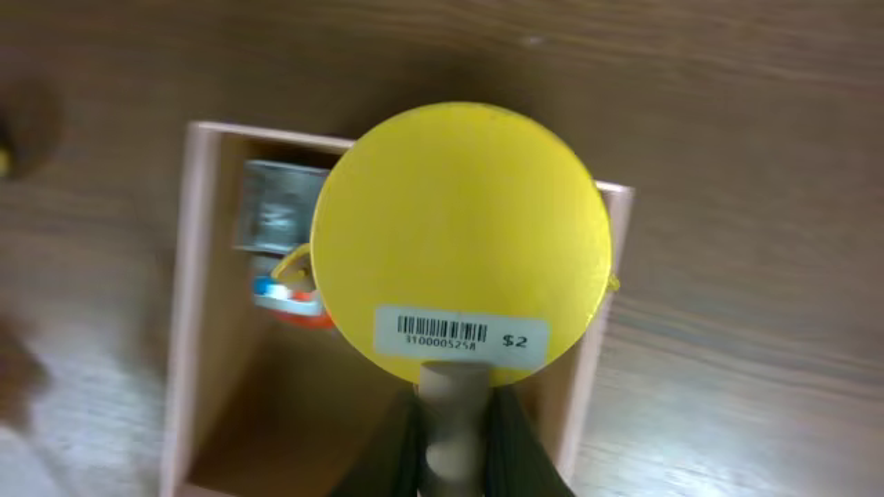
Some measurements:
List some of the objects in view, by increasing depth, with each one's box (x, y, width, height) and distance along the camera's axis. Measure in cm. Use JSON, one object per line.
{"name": "yellow object", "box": [311, 102, 305, 280], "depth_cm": 7.8}
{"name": "open cardboard box", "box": [162, 123, 471, 374], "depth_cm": 30.5}

